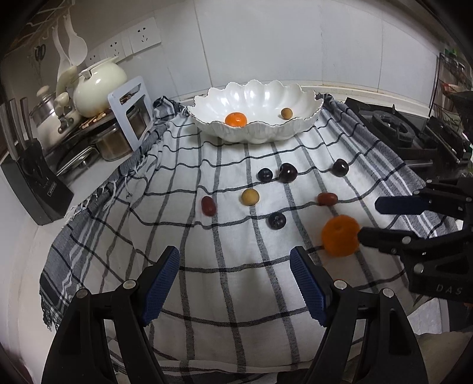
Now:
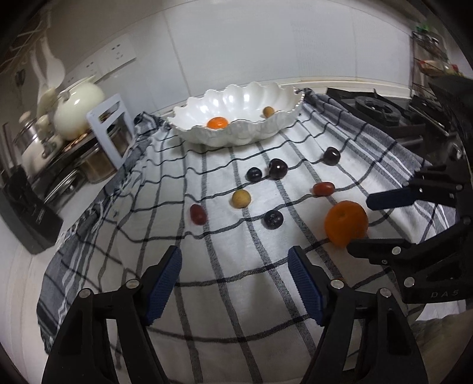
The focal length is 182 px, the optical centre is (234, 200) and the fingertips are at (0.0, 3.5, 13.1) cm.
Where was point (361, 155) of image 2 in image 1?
[369, 171]
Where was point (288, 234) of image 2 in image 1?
[288, 237]
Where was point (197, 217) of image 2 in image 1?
[207, 209]
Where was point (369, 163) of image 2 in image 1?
[375, 180]
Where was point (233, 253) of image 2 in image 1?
[237, 247]
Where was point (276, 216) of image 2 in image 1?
[279, 218]
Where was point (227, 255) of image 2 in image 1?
[230, 248]
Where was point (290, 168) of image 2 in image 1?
[300, 174]
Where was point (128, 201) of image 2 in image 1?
[142, 184]
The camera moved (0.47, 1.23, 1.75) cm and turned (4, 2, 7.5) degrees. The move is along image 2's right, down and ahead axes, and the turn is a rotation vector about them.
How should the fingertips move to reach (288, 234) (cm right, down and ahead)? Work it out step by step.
In image 1: (288, 237)
Lens distortion: small
With the camera's turn undone = (288, 237) rotated by (-4, -2, -7.5) degrees = (287, 243)
Parallax in y = 243 - 234 = 9 px, too small to triangulate
Depth by eye ≈ 18.7 cm
Right of the camera ≈ 5.8 cm
Down from the camera ≈ 3.7 cm
From the fingertips = (right, down, depth) - fingertips = (5.8, 3.7, 18.7) - (0.0, 3.5, 13.1) = (5.8, 0.2, 5.6) cm
Between the fingers? no
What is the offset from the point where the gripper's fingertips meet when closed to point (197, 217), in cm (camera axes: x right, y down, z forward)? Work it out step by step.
In image 1: (207, 209)
Lens distortion: small
With the camera's turn undone = (207, 209) rotated by (-4, -2, -7.5) degrees = (203, 226)
Parallax in y = 226 - 217 = 9 px, too small to triangulate
Depth by eye ≈ 21.6 cm
Right of the camera = (x - centre x) * depth / focal length = (197 - 234) * 21.6 / 182 = -4.4 cm
Down from the camera = (y - centre y) * depth / focal length = (217 - 200) * 21.6 / 182 = 2.0 cm
From the fingertips = (right, down, depth) - fingertips = (-4.4, 2.0, 21.6) - (0.0, 3.5, 13.1) = (-4.4, -1.5, 8.5) cm
Between the fingers? no
